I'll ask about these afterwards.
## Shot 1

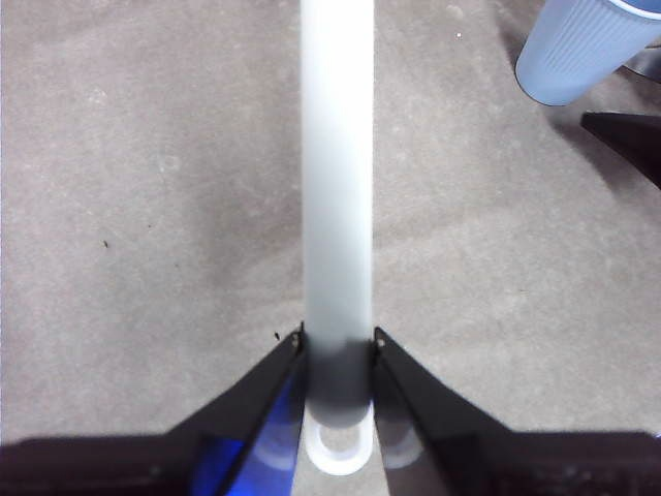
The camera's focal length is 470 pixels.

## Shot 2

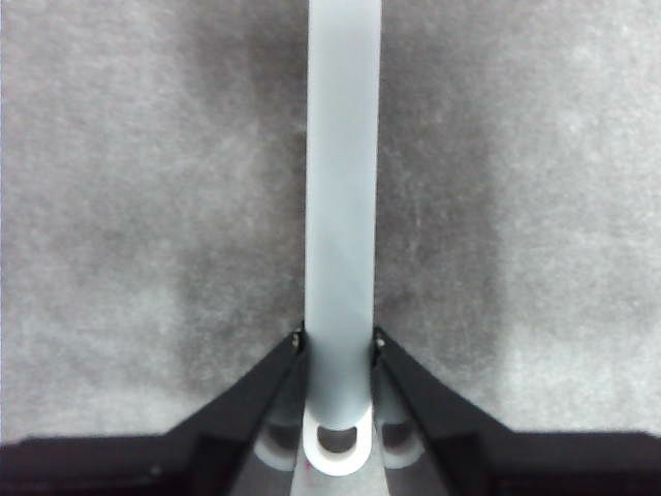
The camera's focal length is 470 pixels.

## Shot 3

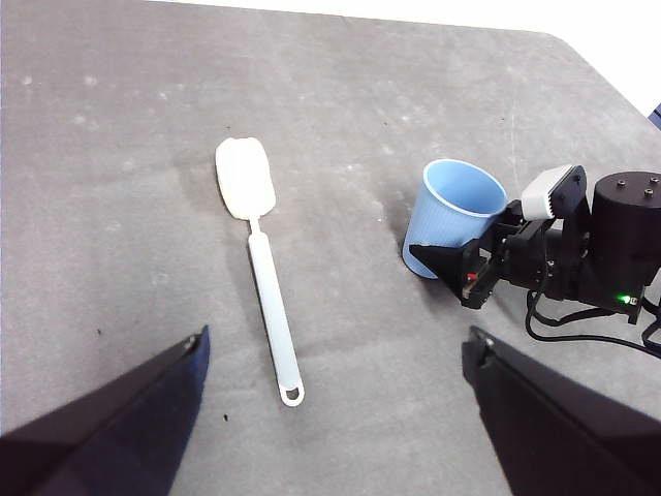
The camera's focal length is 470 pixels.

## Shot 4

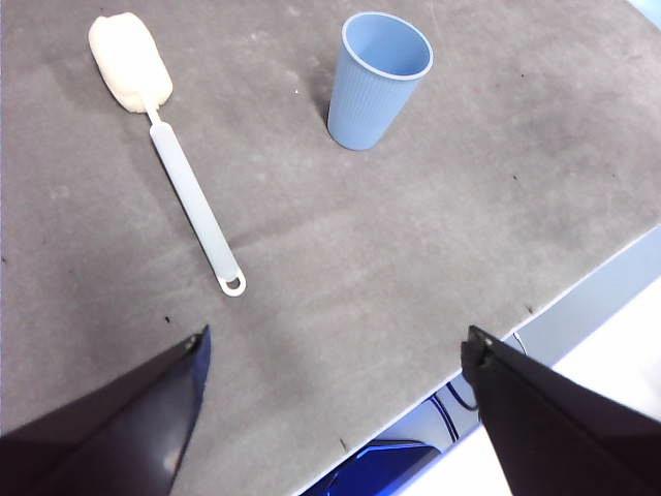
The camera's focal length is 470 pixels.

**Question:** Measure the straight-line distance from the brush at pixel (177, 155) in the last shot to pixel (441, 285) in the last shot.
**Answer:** Approximately 257 mm.

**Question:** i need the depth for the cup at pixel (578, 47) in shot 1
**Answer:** Approximately 303 mm.

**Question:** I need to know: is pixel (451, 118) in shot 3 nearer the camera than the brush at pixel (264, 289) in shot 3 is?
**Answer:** No.

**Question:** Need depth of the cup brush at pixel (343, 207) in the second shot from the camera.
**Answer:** Approximately 113 mm.

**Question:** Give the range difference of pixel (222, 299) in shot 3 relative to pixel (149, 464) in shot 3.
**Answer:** Approximately 330 mm.

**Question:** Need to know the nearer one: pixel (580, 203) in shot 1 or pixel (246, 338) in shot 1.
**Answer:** Pixel (246, 338) in shot 1.

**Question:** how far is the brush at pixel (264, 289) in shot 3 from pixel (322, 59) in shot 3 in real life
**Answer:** Approximately 451 mm.

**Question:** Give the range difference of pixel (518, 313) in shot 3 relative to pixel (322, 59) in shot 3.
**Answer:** Approximately -212 mm.

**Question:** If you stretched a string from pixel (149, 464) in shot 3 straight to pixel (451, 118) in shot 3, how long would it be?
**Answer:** Approximately 704 mm.

